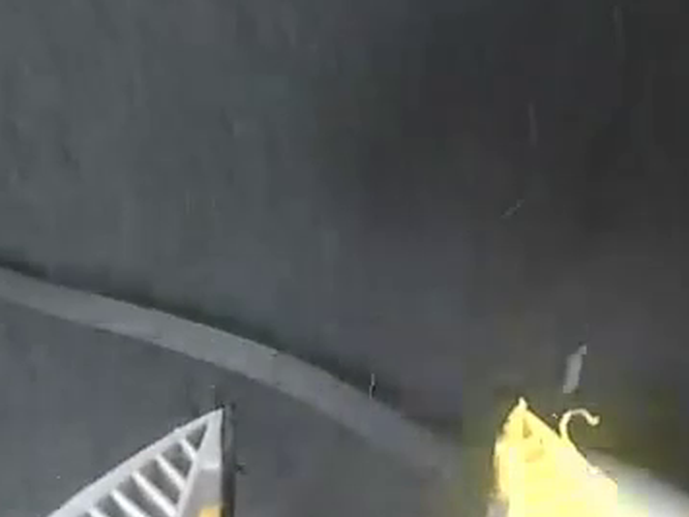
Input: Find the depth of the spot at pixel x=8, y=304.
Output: 17.8 cm.
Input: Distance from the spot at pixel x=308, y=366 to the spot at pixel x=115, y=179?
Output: 5.3 cm.
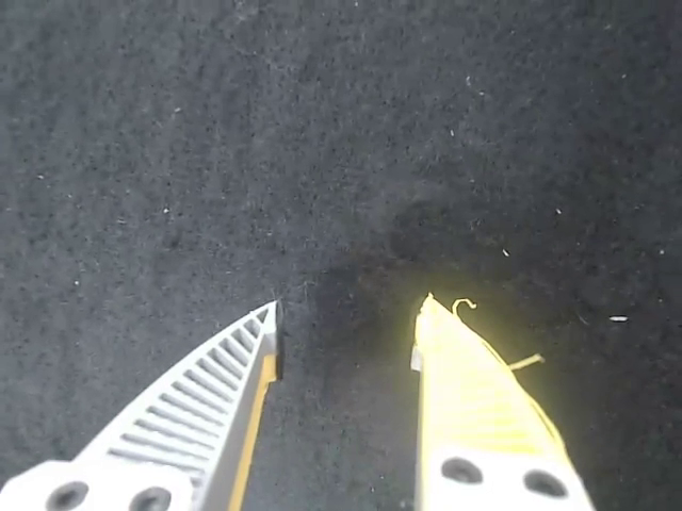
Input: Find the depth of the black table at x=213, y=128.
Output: 13.3 cm.
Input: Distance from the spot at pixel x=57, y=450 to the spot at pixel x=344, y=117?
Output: 13.1 cm.
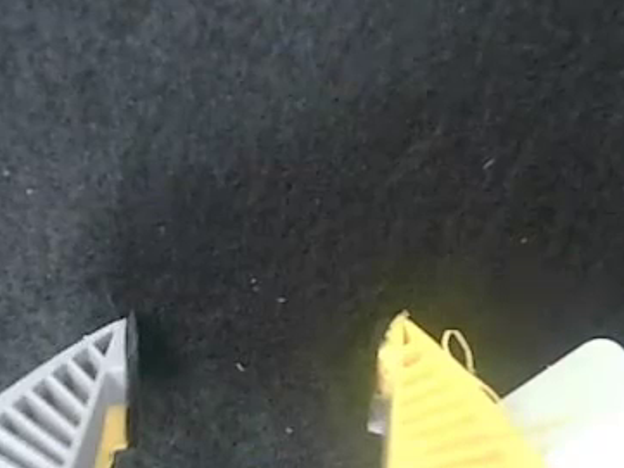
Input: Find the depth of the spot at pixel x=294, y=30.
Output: 11.0 cm.
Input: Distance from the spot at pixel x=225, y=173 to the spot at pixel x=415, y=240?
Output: 3.1 cm.
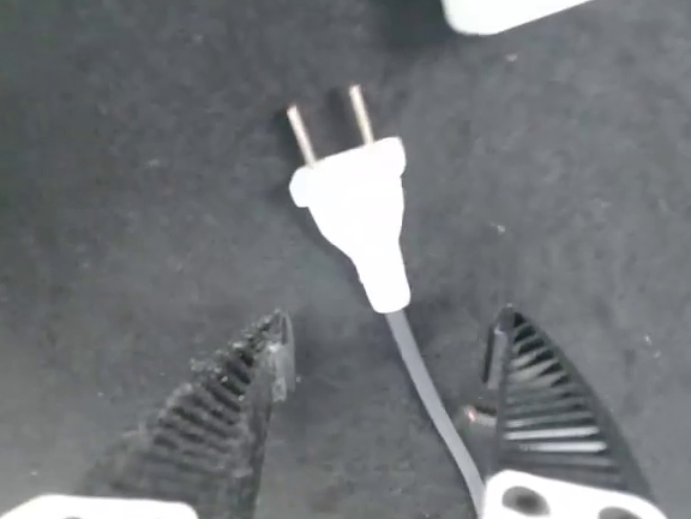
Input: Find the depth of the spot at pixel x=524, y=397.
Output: 10.2 cm.
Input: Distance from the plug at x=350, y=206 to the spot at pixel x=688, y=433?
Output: 13.0 cm.
